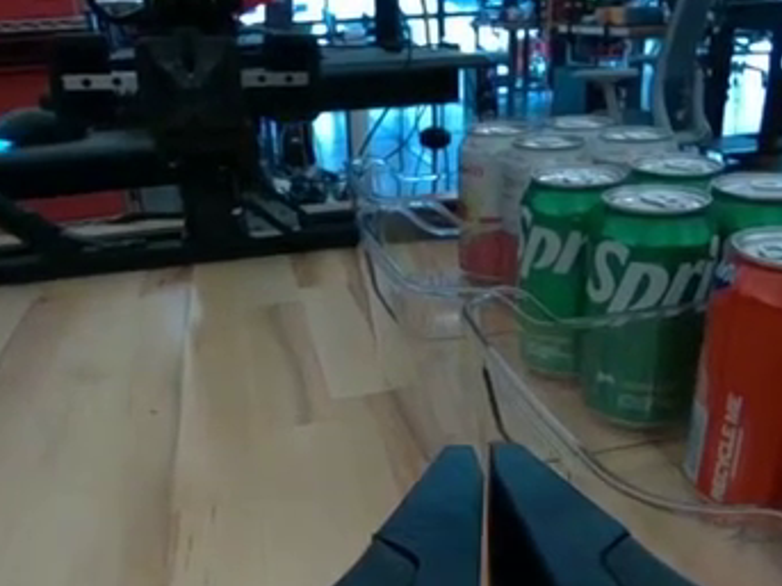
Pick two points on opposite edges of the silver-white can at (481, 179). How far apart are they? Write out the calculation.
Physical size ≈ 8.2 cm
Opposite edges: (467, 222), (500, 122)
Apparent size = sqrt((500 - 467)^2 + (222 - 122)^2) = 105 px
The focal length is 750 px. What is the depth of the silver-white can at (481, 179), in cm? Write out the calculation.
Distance = focal length * physical size / apparent size = 750 * 8.2 / 105 = 58.6 cm
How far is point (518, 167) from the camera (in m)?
0.536
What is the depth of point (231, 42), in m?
0.522
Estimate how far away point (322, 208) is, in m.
0.803
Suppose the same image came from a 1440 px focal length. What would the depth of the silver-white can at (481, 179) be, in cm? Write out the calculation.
Distance = focal length * physical size / apparent size = 1440 * 8.2 / 105 = 112.5 cm
